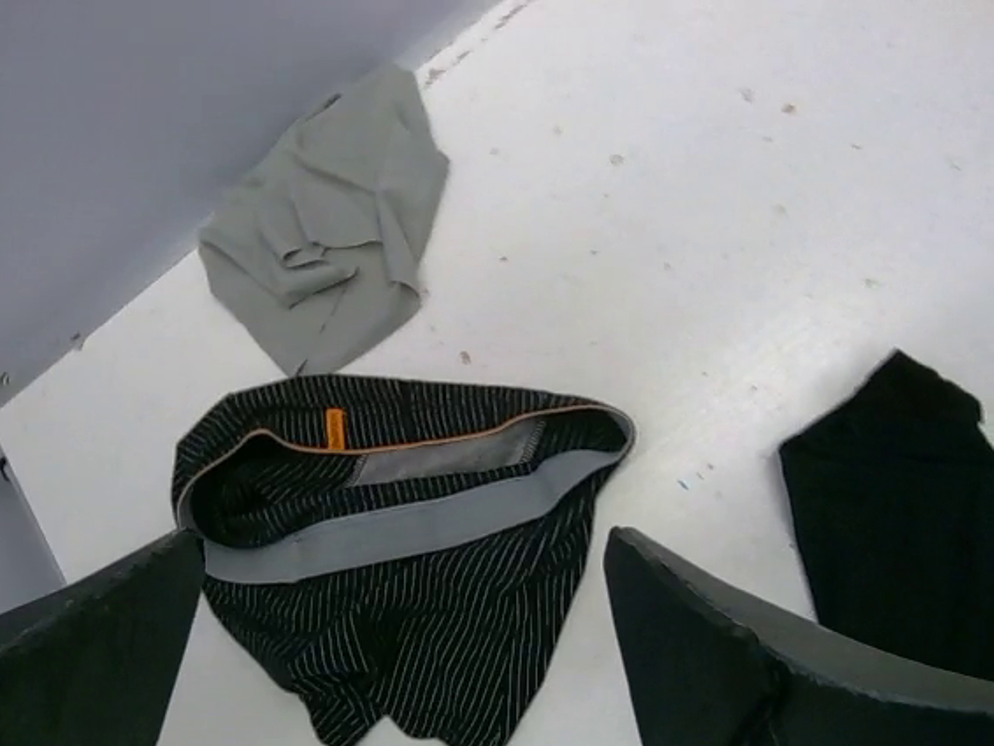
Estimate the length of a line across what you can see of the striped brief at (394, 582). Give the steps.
Actual size ≈ 19.6 cm
Opposite edges: (385, 715), (408, 382)
Apparent size = √((408 − 385)² + (715 − 382)²) = 334 px
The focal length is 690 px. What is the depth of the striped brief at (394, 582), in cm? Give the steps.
Depth = focal length × actual size ÷ apparent size = 690 × 19.6 ÷ 334 = 40.5 cm
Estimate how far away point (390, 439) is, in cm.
42.1
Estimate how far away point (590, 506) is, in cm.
38.9
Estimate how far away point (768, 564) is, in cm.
36.6
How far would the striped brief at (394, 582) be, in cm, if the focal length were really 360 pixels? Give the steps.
Depth = focal length × actual size ÷ apparent size = 360 × 19.6 ÷ 334 = 21.1 cm
